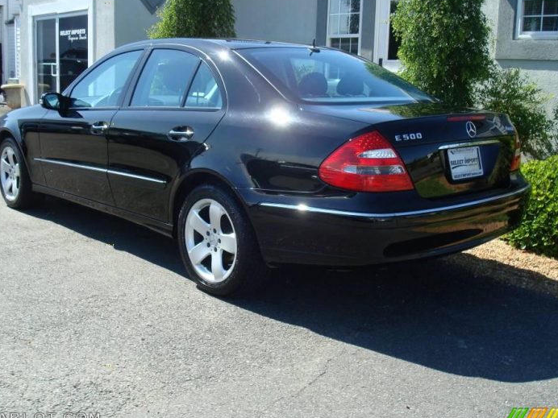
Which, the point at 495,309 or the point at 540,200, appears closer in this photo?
the point at 495,309

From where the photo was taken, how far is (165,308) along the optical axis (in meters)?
4.42

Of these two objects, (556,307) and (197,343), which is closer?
(197,343)

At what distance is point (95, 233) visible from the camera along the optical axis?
20.4 ft

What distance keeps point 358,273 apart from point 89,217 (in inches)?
115

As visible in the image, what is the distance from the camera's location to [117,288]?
4.78 m

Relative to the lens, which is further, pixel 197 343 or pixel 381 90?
pixel 381 90

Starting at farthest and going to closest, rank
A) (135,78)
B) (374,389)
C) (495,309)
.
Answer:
(135,78)
(495,309)
(374,389)

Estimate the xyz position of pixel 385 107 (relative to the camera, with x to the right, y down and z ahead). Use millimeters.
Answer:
(658, -626, 4364)

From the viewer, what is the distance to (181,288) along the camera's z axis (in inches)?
189

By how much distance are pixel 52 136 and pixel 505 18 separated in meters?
6.47

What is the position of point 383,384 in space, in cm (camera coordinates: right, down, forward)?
(51, 86, 349)

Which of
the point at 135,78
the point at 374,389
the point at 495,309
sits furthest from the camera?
the point at 135,78

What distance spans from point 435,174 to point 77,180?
3.11m

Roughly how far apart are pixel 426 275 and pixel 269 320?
145cm

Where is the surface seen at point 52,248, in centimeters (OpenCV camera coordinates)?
(-184, 32, 573)

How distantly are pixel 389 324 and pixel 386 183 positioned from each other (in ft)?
3.06

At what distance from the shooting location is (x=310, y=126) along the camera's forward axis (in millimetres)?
4059

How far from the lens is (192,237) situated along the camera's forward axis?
4738 mm

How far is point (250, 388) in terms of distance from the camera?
3.42m

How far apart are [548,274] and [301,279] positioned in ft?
6.05

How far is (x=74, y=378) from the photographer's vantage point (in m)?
3.46

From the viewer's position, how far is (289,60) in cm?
493
